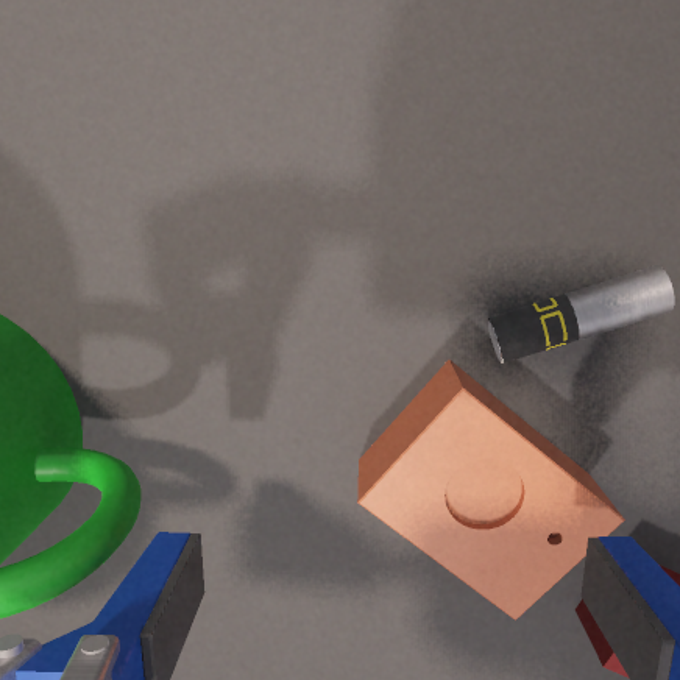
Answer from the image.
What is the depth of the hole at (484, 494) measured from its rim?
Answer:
~3 millimeters
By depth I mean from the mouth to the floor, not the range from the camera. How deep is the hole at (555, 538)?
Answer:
~4 millimeters
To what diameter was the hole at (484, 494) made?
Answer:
~22 millimeters
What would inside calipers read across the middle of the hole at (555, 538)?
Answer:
~4 millimeters
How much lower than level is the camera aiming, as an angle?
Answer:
~77°
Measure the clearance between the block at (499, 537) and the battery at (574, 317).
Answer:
~10 millimeters
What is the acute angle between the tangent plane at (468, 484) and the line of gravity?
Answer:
~90°
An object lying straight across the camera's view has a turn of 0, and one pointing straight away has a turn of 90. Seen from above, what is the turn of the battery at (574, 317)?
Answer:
~19°
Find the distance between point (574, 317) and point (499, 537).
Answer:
~66 millimeters
